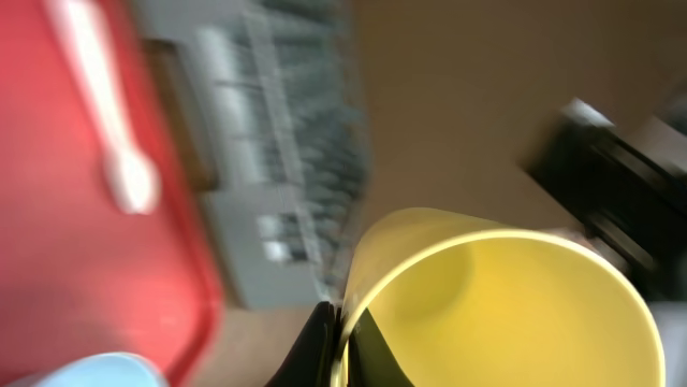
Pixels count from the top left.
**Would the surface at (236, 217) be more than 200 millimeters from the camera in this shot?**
Yes

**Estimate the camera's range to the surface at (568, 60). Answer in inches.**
28.7 inches

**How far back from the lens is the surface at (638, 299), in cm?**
7.9 centimeters

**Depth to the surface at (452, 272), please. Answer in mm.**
134 millimeters

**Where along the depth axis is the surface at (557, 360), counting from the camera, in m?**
0.099 meters

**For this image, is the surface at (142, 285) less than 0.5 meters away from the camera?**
Yes

